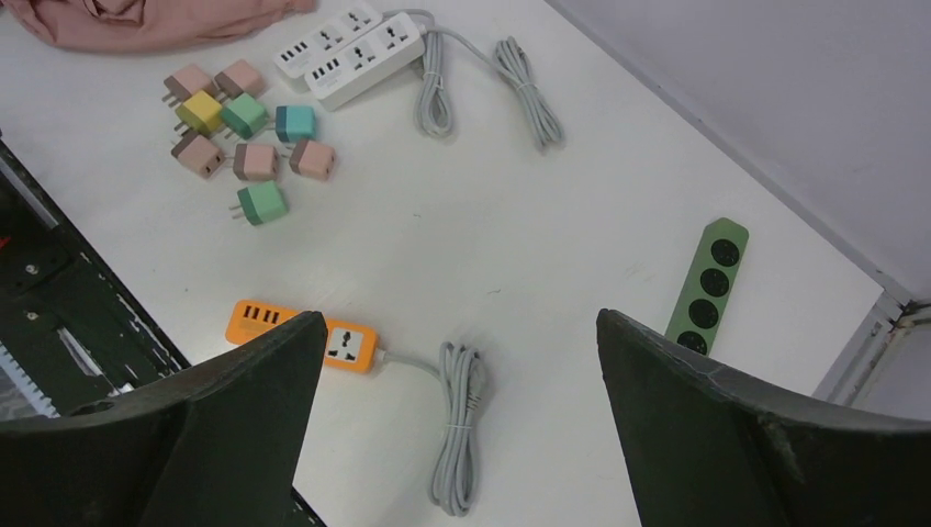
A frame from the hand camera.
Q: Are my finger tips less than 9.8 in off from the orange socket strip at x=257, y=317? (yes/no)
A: no
